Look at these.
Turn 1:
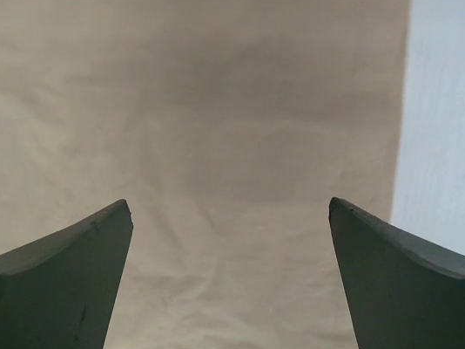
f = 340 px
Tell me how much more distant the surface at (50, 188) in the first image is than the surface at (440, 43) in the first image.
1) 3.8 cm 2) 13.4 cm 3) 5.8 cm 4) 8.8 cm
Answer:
3
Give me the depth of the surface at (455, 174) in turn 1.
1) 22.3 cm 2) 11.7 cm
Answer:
1
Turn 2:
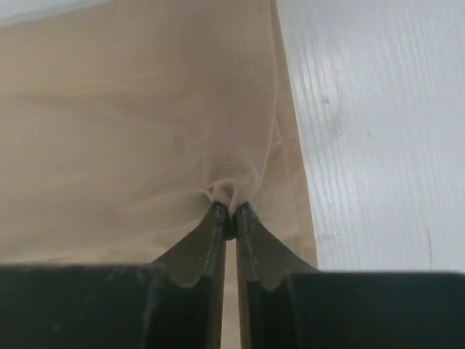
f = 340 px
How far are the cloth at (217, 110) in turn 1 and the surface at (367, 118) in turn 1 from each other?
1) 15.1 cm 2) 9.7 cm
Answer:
2
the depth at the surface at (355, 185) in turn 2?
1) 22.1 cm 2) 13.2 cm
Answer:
1
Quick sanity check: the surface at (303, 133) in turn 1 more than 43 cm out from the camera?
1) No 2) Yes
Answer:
1
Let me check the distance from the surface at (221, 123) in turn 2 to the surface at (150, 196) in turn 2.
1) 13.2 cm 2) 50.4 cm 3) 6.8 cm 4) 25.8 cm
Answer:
3
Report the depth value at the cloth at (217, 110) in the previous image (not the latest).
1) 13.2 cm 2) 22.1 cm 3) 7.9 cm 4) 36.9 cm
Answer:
2
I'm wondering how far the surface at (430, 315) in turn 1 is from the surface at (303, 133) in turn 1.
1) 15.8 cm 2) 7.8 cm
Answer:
1
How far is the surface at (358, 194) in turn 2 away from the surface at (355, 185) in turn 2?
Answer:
0.7 cm
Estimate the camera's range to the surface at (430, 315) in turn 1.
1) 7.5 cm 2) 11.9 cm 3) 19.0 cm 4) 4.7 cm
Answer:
1
